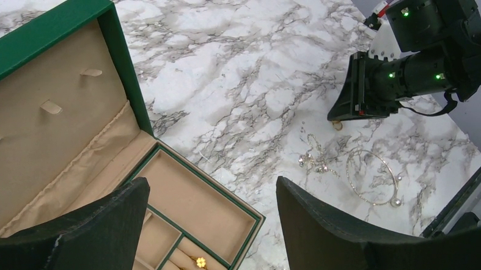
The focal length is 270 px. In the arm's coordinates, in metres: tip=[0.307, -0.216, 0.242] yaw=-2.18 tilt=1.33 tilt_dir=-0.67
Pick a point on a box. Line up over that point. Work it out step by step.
Box: pixel (60, 142)
Spot straight below the gripper: (177, 229)
Offset right in the image ≈ -0.113 m
Offset up in the image ≈ 0.057 m
Image right, in the arm's axes = (cos(yaw), sin(yaw)) = (cos(-2.18), sin(-2.18)) = (-0.572, -0.820)
Image up, in the arm's axes = (-sin(yaw), cos(yaw)) = (0.820, -0.572)
Move = offset right · image right + offset up · image up = -0.113 · (-0.572, -0.820) + 0.057 · (0.820, -0.572) = (0.111, 0.060) m
New position = tip + move = (0.307, -0.216) + (0.111, 0.060) = (0.418, -0.156) m
Length of the move = √(0.111² + 0.060²) = 0.126 m
Lined up before moving (within 0.02 m)? 0.126 ≥ 0.02, so no
